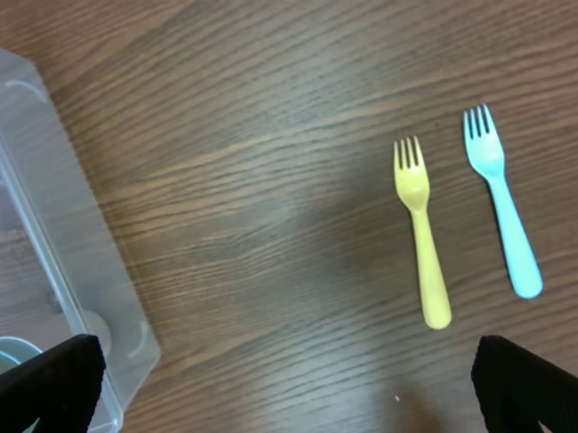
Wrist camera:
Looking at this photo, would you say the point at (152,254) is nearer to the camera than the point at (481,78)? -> nope
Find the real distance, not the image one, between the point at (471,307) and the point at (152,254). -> 28.0 centimetres
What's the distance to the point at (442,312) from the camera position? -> 32.3 centimetres
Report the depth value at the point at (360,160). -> 31.9 centimetres
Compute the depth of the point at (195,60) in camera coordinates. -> 32.1 centimetres
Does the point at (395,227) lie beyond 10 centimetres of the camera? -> yep
